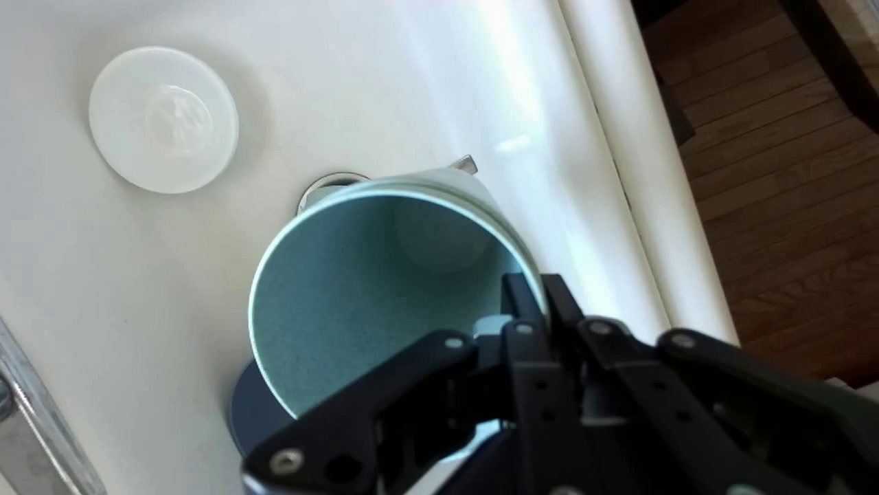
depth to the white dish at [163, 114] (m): 0.500
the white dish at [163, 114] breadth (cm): 14.0
